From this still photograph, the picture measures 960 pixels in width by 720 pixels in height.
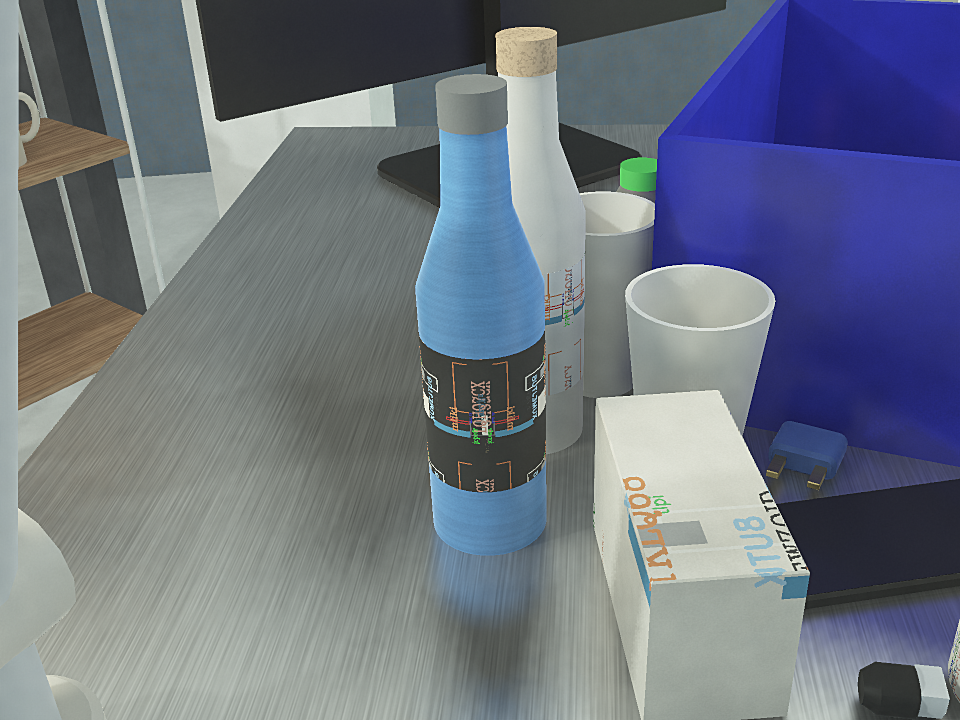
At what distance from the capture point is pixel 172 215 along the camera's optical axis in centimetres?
283.4

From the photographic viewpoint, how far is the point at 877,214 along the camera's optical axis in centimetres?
52.5

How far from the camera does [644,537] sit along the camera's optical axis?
41.1 cm

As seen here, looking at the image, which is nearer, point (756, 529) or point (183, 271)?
point (756, 529)

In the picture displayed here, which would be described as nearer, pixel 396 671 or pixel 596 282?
pixel 396 671

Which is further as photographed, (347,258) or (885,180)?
(347,258)

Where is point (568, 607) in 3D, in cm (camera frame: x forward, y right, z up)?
(49.1, 4.2, -11.7)

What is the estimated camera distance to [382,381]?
26.59 inches

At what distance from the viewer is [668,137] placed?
1.811 feet

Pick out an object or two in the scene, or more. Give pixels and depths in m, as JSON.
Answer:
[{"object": "monitor", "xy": [400, 47], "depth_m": 0.884}, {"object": "charger", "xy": [806, 452], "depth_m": 0.565}]

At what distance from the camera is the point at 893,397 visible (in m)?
0.57

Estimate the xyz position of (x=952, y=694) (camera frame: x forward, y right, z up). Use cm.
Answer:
(43.8, 19.9, -14.1)

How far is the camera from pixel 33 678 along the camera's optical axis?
1.226ft

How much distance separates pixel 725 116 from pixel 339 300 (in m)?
0.31

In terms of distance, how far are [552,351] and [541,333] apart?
8.4 centimetres

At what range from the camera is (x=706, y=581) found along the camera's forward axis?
0.39 metres

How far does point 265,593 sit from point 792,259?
323mm

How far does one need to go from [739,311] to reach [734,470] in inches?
5.46
